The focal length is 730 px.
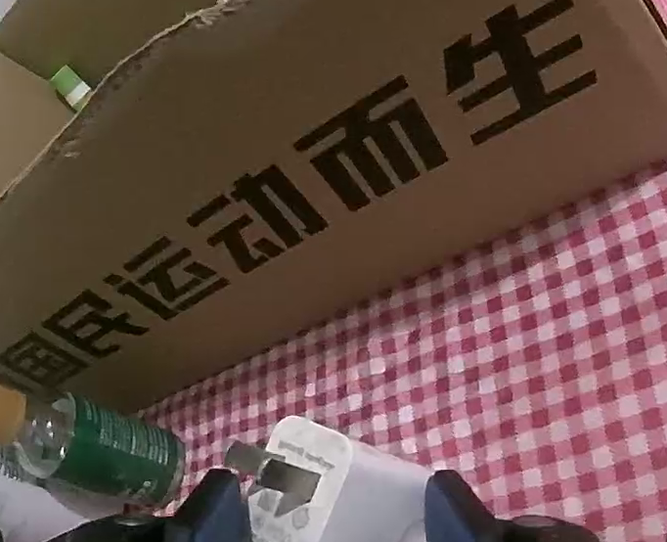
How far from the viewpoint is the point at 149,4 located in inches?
14.83

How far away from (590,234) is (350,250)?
6.6cm

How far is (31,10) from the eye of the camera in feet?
1.232

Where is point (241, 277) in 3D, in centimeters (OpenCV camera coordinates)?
(-2.7, 0.2, 21.5)

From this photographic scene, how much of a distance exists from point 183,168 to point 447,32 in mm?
71

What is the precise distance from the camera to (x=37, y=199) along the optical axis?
179mm

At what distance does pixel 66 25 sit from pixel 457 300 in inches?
11.80

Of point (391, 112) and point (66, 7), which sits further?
point (66, 7)

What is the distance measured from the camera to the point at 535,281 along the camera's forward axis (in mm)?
191

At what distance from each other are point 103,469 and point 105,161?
0.121 m

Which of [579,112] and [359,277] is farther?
[359,277]

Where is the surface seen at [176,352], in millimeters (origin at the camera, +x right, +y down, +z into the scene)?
(-55, 28, 254)

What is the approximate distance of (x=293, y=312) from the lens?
233 millimetres

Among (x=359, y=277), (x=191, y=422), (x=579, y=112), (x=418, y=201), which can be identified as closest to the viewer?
(x=579, y=112)

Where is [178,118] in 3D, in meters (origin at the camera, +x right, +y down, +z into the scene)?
(-0.035, -0.034, 0.159)

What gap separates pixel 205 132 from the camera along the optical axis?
6.44 inches

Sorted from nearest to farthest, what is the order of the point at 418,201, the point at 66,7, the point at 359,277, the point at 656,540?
1. the point at 656,540
2. the point at 418,201
3. the point at 359,277
4. the point at 66,7

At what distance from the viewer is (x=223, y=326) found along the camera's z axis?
0.240 metres

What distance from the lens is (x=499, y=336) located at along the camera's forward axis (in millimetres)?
192

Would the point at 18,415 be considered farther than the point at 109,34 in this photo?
No

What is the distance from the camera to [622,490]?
148 mm

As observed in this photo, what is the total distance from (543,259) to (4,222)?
0.147 m

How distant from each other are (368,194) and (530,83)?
52mm
